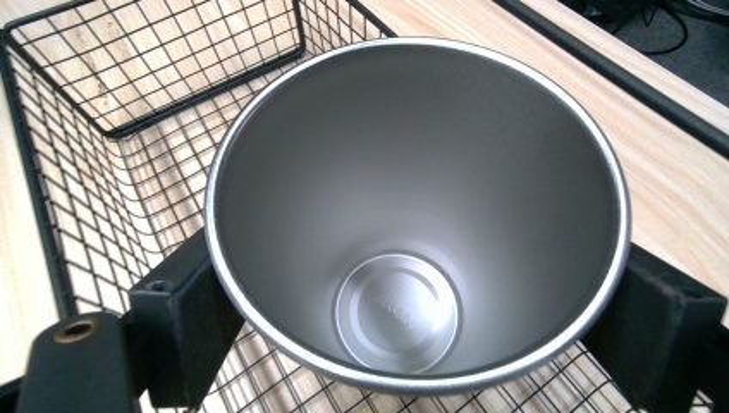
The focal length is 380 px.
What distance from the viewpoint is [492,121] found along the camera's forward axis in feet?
0.282

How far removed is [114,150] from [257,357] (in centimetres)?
16.3

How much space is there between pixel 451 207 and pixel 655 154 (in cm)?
19.0

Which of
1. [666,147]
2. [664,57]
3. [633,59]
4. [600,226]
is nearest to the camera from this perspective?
[600,226]

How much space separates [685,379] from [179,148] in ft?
0.812

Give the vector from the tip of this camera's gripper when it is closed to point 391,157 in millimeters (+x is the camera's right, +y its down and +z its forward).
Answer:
(-2, -19, -13)

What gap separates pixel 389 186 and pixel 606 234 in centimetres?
5.3

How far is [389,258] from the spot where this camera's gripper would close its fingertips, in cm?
1.3

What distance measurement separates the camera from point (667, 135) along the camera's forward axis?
22.5cm

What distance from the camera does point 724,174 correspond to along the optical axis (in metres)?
0.210

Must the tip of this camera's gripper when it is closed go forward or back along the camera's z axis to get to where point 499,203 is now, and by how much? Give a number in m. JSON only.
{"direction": "back", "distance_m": 0.019}

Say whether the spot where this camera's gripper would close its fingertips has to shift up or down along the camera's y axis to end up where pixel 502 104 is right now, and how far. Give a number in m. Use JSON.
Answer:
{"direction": "up", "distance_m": 0.029}

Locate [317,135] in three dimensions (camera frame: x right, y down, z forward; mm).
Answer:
(-11, -17, 89)

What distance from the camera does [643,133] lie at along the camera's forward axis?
227 millimetres

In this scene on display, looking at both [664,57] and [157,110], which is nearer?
[157,110]

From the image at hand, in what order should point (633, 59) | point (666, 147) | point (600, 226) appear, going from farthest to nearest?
point (633, 59) > point (666, 147) > point (600, 226)

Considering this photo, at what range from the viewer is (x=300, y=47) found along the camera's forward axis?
10.56 inches

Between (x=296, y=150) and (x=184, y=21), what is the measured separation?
0.933 ft

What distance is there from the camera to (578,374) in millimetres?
161

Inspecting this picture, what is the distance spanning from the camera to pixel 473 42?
0.902ft

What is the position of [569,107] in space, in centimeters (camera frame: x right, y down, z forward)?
(4.1, -2.0, 7.4)

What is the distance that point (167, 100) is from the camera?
0.253 metres

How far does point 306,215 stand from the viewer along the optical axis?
3.78 inches

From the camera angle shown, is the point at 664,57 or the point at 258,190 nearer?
the point at 258,190

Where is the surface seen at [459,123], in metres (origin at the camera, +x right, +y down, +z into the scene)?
(0.023, -0.020, 0.090)

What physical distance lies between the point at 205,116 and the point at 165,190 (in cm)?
5.7
